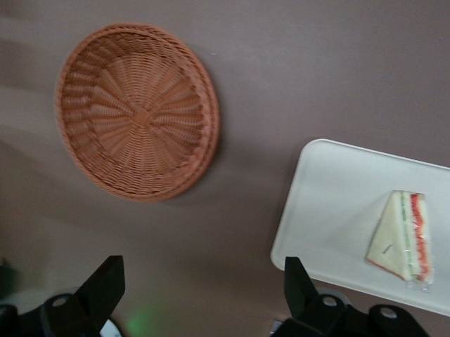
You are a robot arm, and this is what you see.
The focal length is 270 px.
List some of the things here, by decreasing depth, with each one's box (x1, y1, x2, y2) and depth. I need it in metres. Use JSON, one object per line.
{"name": "brown wicker basket", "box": [56, 23, 219, 201], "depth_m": 0.491}
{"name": "white tray", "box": [271, 139, 450, 316], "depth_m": 0.480}

